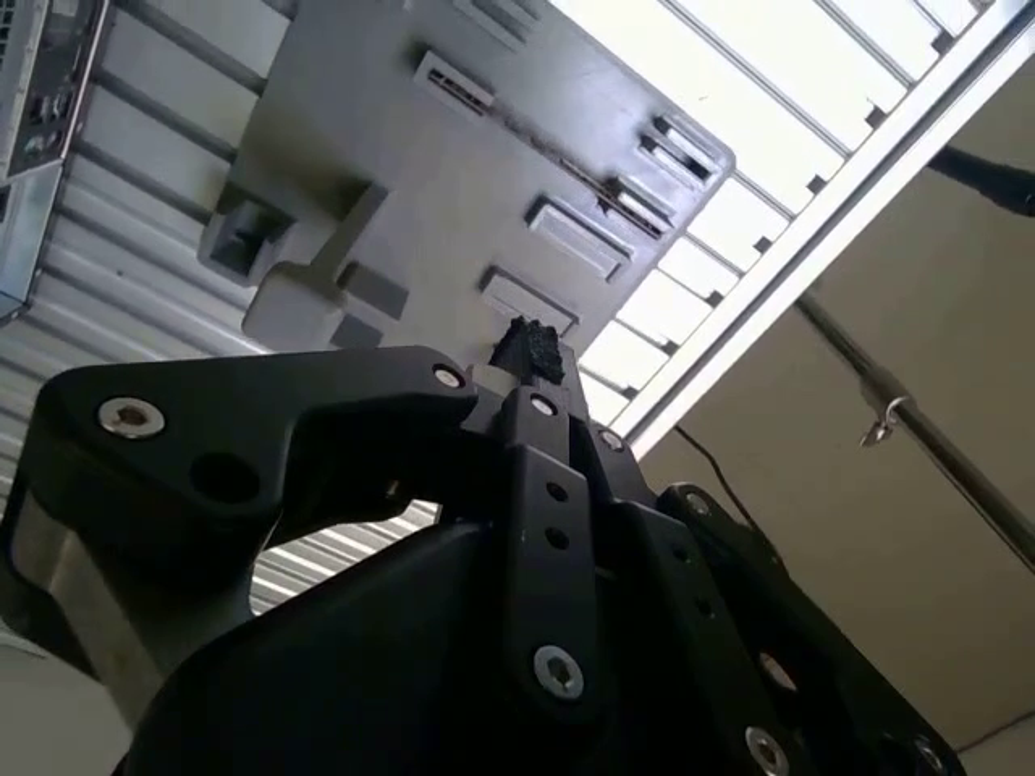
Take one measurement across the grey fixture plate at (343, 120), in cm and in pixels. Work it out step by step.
Actual size: about 21.4 cm
Edge pixels: (290, 30), (622, 300)
Size in the image = sqrt((622 - 290)^2 + (300 - 30)^2) = 428 px
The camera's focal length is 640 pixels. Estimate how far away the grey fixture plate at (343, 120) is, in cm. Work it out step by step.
Distance from the camera = focal length * actual size / size in the image = 640 * 21.4 / 428 = 32.0 cm
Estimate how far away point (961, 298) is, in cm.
125.0
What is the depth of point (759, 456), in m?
1.472
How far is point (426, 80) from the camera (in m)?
0.285
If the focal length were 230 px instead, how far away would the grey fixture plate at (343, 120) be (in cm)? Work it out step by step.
Distance from the camera = focal length * actual size / size in the image = 230 * 21.4 / 428 = 11.5 cm
